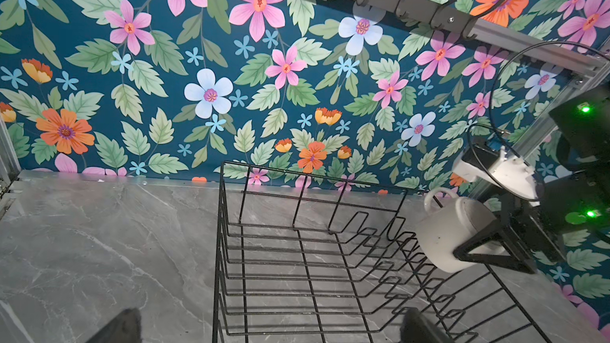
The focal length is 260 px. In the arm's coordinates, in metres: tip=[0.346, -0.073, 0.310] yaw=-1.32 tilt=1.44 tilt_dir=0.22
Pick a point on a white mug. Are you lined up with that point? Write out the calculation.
White mug: at (444, 235)
Spot straight below the gripper: below the picture
Gap right in the picture ≈ 0.294 m
Gap up in the picture ≈ 0.216 m
Picture right, in the arm's axes = (cos(yaw), sin(yaw)) = (cos(-1.32), sin(-1.32)) = (0.248, -0.969)
Picture up, in the arm's axes = (-sin(yaw), cos(yaw)) = (0.969, 0.248)
Move = gap right × picture right + gap up × picture up = 0.294 × (0.248, -0.969) + 0.216 × (0.969, 0.248) = (0.282, -0.231) m
Target = tip + move = (0.346, -0.073) + (0.282, -0.231) = (0.628, -0.304) m
Length of the move = √(0.282² + (-0.231)²) = 0.365 m
Lined up (within 0.02 m)? 0.365 ≥ 0.02, so no
